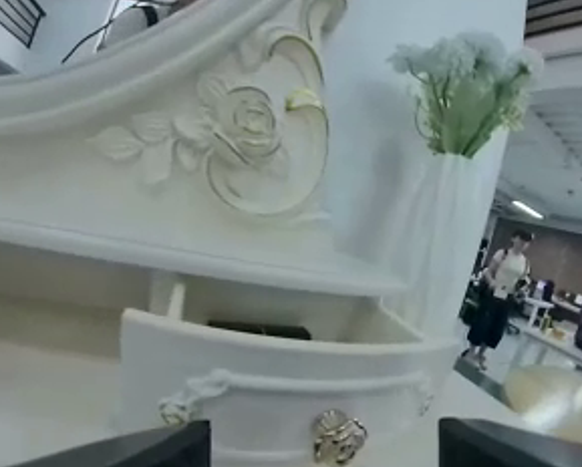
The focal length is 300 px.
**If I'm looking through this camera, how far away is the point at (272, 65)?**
27.9 cm

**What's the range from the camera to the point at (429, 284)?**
24.9 cm

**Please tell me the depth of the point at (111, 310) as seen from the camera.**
25.5 cm

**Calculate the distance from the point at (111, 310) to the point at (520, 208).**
551.5 cm

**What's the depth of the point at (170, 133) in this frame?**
26.2 cm

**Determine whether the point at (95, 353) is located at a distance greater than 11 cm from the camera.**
yes

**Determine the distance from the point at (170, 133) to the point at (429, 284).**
26.6 cm

